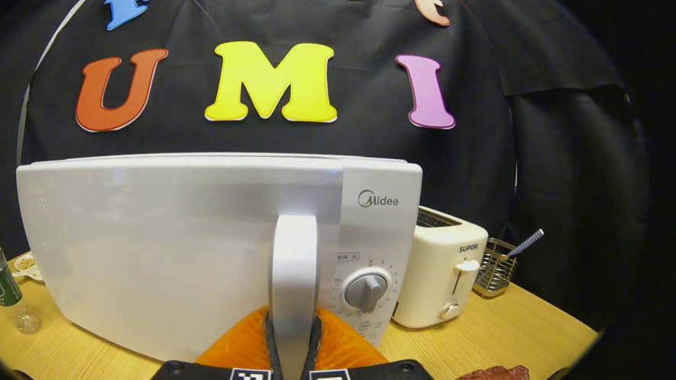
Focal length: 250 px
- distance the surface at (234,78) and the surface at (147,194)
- 58.0 cm
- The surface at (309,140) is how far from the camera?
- 60.4 cm
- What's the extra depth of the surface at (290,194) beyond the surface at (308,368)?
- 5.5 cm
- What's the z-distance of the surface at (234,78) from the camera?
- 54.5 cm
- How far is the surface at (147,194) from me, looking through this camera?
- 10.4 cm
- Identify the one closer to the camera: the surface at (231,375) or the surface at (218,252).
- the surface at (231,375)
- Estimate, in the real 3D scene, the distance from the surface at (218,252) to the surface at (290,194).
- 5.5 cm
